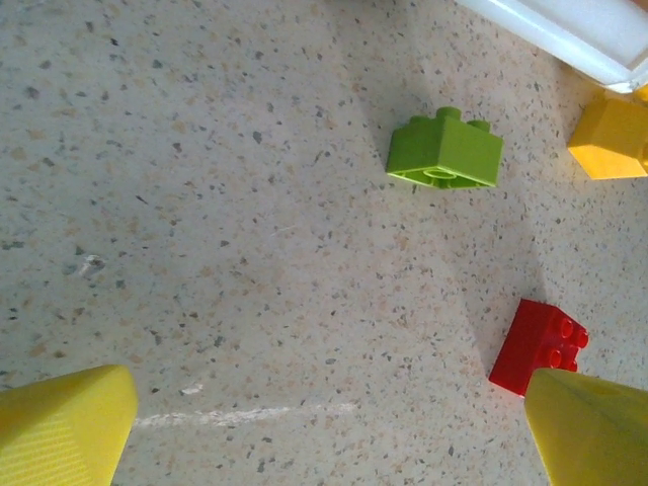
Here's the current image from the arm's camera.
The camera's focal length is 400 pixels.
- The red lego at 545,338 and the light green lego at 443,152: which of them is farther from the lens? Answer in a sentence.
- Of the two, the red lego at 545,338 and the light green lego at 443,152, the farther is the red lego.
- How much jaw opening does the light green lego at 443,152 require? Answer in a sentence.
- Edge to edge, the light green lego at 443,152 spans 4.2 cm.
